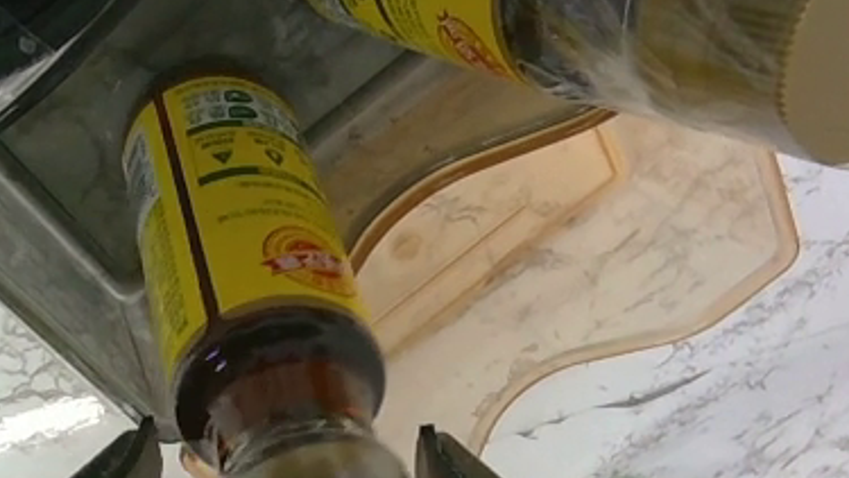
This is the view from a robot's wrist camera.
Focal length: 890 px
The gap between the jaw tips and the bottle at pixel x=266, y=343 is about 2cm.
